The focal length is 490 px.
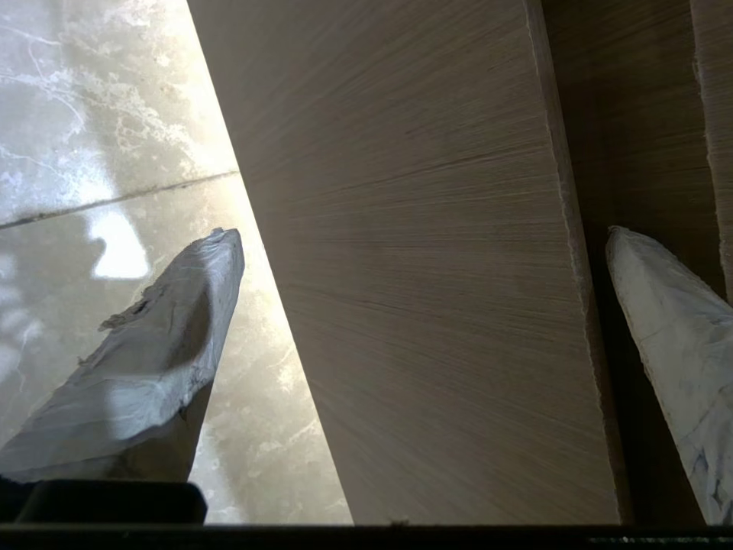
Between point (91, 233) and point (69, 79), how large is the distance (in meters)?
0.139

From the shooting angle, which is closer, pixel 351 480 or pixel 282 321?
pixel 351 480

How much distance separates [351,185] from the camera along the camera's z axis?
18.9 centimetres

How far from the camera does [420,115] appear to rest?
142 millimetres

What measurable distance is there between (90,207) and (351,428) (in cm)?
34.7

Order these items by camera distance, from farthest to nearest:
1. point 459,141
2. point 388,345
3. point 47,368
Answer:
point 47,368
point 388,345
point 459,141

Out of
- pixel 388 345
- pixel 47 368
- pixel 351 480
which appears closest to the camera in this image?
pixel 388 345

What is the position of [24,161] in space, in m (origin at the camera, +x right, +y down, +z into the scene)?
(-0.299, -0.099, 0.441)

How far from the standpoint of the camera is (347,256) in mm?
210

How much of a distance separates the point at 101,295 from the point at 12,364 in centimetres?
9.1

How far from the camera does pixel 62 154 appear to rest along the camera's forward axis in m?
0.453

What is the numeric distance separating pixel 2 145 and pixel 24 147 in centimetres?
1.5

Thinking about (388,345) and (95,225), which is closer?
(388,345)

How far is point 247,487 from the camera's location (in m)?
0.540

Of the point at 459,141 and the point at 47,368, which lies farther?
the point at 47,368

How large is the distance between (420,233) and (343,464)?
20.2 centimetres

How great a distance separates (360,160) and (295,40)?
5.7cm

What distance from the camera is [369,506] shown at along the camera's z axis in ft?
0.951

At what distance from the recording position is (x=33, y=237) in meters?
0.445

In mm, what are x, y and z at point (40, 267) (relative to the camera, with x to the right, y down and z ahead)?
(-289, -6, 448)

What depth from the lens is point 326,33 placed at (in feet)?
0.562

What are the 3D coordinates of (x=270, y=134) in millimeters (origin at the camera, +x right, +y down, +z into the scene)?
(-46, -69, 242)

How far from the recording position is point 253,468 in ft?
1.774
